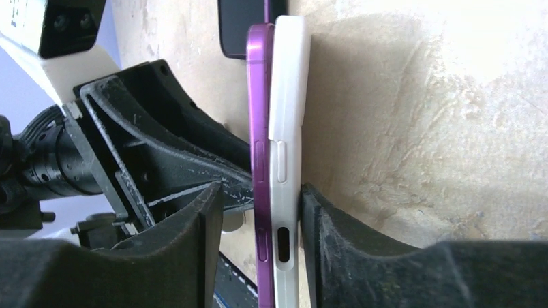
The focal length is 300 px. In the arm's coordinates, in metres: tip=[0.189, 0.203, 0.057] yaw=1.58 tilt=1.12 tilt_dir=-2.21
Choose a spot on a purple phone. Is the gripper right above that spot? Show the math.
Purple phone: pixel (260, 36)
Going straight down, the gripper lands at: (331, 169)
Error right in the image ≈ 0.011 m (measured in the arm's xy plane; from this camera angle, the point appears left of the landing spot)
Error up in the image ≈ 0.070 m
Image right, in the arm's axes = (cos(yaw), sin(yaw)) = (cos(1.58), sin(1.58)) = (-0.009, 1.000)
Image up, in the arm's axes = (-sin(yaw), cos(yaw)) = (-1.000, -0.009)
Move = error right × image right + error up × image up = 0.011 × (-0.009, 1.000) + 0.070 × (-1.000, -0.009) = (-0.070, 0.010) m
Target = tip + move = (0.189, 0.203) + (-0.070, 0.010) = (0.119, 0.213) m
Length of the move = √((-0.070)² + 0.010²) = 0.071 m
Lined up (within 0.02 m)? 0.071 ≥ 0.02, so no
